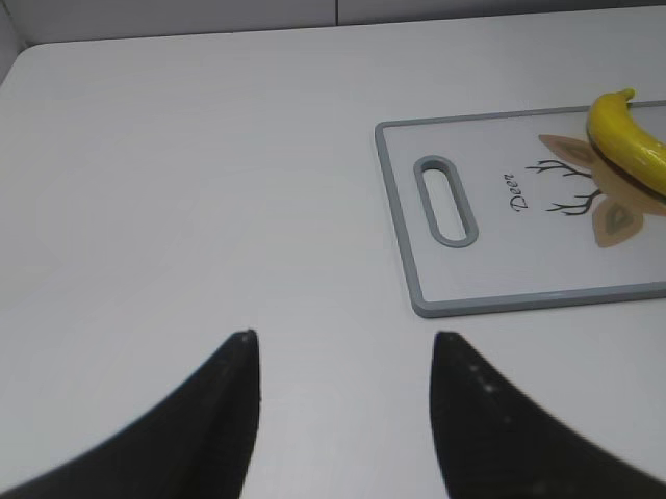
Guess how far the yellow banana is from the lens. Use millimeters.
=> 470 mm
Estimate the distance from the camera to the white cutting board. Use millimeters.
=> 434 mm
